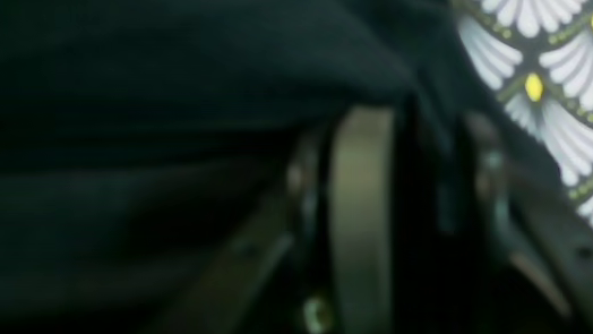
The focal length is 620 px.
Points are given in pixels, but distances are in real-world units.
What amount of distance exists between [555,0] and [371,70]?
6.5cm

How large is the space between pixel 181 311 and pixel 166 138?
0.05 meters

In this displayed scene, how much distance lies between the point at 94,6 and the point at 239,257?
0.06 meters

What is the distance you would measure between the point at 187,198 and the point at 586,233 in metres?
0.07

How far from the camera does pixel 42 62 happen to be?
0.12 m

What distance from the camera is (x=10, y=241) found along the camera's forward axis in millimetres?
118

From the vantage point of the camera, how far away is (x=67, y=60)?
11.8 cm

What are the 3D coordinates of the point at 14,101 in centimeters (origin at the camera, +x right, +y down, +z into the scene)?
(-4.8, -1.1, 12.0)

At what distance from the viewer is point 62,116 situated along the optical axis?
12.0 centimetres

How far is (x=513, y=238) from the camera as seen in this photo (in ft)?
0.27

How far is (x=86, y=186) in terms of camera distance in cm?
12.1

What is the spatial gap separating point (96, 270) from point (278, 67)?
1.88 inches

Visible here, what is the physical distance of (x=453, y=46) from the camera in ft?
0.41

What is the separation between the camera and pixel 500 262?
0.265 feet

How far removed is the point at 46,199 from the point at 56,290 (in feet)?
0.05

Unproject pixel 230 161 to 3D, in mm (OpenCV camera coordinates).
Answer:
(-12, -1, 121)

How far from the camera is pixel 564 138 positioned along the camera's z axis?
138 millimetres

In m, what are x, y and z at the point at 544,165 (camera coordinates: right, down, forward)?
(0.056, 0.000, 0.132)
